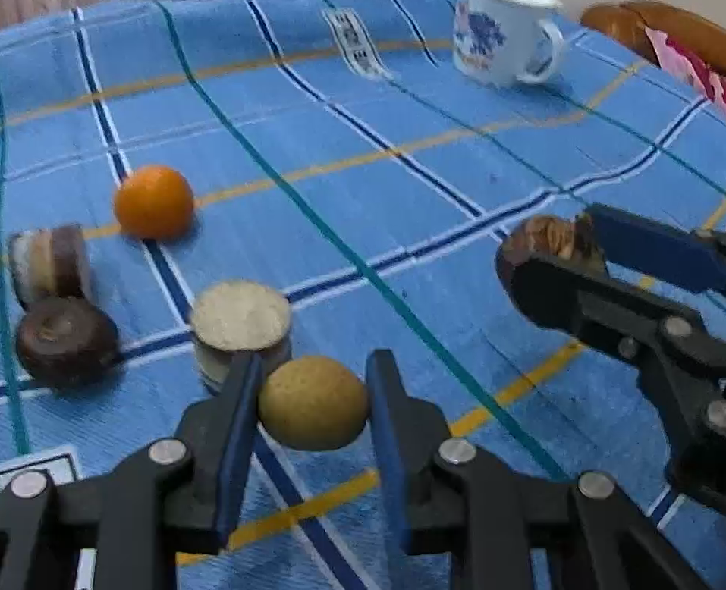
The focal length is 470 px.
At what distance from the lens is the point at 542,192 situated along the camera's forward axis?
0.858 feet

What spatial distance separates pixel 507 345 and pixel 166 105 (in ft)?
0.89

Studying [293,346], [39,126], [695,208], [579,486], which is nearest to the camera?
[579,486]

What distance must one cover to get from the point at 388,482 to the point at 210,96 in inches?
12.09

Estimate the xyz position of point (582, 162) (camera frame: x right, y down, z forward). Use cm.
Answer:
(16.2, -9.1, 30.1)

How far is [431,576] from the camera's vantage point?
4.66 inches

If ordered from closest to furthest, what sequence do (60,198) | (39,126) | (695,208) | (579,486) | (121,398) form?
(579,486)
(121,398)
(60,198)
(39,126)
(695,208)

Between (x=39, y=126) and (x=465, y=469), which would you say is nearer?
(x=465, y=469)

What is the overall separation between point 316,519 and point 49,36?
38.6 centimetres

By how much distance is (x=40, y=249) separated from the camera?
14.4 cm

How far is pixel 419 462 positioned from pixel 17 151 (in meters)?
0.31

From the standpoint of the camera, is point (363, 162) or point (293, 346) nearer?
point (293, 346)

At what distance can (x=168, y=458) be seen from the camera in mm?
75

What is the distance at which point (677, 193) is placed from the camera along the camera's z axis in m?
0.29

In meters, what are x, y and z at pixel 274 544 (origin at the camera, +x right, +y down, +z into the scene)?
(-0.024, 0.074, 0.121)

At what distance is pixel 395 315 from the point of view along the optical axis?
0.617 feet

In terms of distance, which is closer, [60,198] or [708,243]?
[708,243]

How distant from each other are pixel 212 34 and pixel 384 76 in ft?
0.50

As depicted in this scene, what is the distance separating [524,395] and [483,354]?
24mm

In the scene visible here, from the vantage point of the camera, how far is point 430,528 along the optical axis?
7.1cm

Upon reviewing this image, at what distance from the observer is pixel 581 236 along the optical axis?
133 millimetres

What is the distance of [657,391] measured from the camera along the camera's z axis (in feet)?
0.28

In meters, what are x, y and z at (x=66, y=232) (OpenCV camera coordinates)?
(-0.115, -0.022, 0.153)
